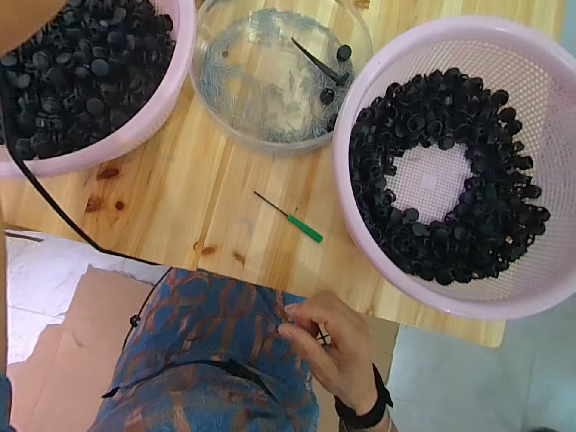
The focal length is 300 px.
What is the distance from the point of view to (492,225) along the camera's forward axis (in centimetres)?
34.2

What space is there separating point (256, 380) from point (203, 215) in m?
0.287

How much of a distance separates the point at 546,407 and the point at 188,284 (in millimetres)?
1303

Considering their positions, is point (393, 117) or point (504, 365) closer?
point (393, 117)

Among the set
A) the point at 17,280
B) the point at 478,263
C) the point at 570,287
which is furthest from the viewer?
the point at 17,280

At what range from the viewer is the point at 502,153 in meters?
0.357

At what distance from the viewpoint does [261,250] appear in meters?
0.352

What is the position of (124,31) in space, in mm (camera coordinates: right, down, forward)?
(-178, -201, 322)

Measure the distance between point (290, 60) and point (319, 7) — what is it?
0.282 feet

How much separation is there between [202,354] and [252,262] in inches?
10.02

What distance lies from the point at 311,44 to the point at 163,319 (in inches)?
19.83

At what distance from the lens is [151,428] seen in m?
0.232

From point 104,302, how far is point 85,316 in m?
0.078

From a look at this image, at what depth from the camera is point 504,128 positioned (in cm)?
36.2

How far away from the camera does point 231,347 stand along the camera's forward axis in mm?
546

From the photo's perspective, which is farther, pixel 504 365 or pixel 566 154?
pixel 504 365

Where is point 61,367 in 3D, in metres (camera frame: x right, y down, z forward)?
(-0.765, 0.513, 1.003)

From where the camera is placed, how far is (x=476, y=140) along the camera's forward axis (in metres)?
0.358

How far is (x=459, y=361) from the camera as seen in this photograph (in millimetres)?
1101

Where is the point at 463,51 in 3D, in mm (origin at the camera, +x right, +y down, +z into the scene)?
(189, -177, 319)

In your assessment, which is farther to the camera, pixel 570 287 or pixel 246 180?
pixel 246 180

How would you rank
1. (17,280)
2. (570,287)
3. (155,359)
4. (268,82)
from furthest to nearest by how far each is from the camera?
1. (17,280)
2. (155,359)
3. (268,82)
4. (570,287)

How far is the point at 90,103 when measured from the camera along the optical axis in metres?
0.304
